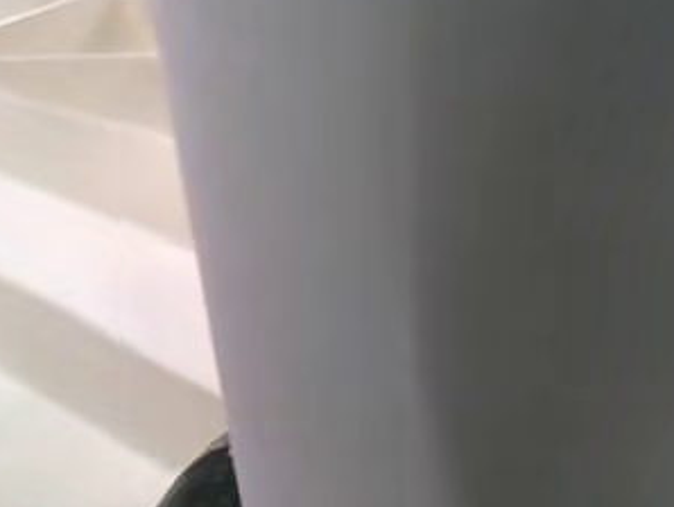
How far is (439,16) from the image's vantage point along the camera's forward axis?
0.048 meters

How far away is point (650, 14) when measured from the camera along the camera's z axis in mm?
46

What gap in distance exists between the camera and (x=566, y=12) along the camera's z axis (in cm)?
4.6

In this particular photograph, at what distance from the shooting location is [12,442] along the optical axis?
0.211m
